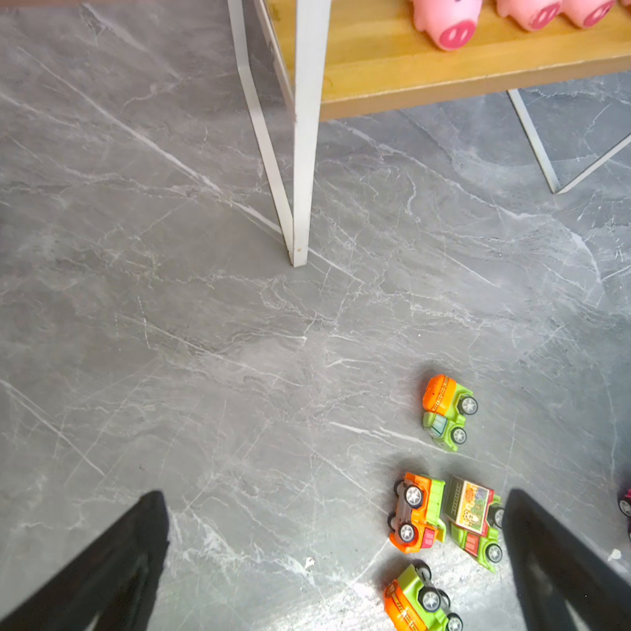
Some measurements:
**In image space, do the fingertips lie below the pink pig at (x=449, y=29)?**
Yes.

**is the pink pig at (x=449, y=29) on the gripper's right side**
yes

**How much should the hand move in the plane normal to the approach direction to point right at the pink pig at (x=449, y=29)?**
You'd move 5.1cm right and 12.3cm up.

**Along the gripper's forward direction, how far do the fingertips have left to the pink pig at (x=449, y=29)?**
Around 13.7cm forward.

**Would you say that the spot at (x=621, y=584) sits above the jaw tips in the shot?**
No.

